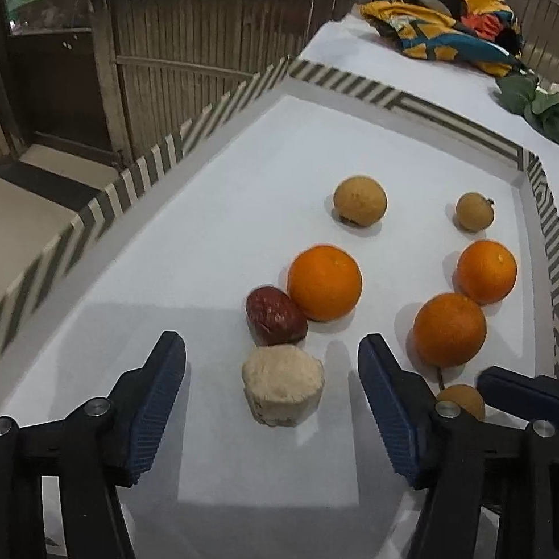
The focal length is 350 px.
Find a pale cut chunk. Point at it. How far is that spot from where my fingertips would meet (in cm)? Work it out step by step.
Where the fingertips would meet: at (269, 348), depth ≈ 13.1 cm
Pale cut chunk: at (282, 384), depth ≈ 11.0 cm
Ahead = object depth − fingertip depth = 11.0 − 13.1 = -2.1 cm
Right of the fingertips ≈ 0.4 cm
Down from the fingertips ≈ 0.7 cm
Distance = √(ahead² + right² + down²) = √((-2.1)² + 0.4² + 0.7²) = 2.2 cm
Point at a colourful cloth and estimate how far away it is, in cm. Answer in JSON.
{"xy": [446, 23], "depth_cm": 38.8}
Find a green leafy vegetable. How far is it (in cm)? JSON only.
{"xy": [548, 108], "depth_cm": 30.8}
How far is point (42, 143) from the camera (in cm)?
146.9
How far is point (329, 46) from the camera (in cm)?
40.8
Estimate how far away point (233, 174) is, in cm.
20.6
